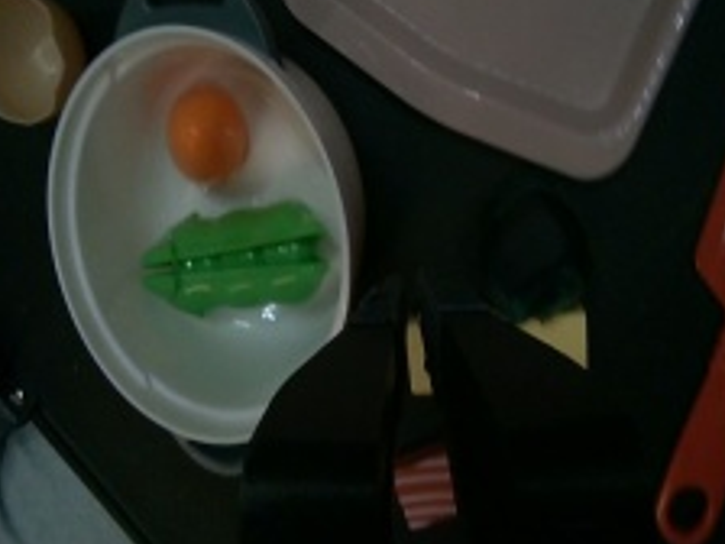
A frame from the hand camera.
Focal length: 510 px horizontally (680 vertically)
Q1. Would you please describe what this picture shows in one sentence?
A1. A dim view from above shows a gripper near a white pot holding a green pea pod and a round orange item, with a pinkish tray-like object and other items around it on a dark surface.

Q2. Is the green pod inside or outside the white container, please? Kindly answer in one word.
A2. Inside

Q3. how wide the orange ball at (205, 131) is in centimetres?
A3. Looks like 3.2 cm.

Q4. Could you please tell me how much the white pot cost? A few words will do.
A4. Can't tell from the photo.

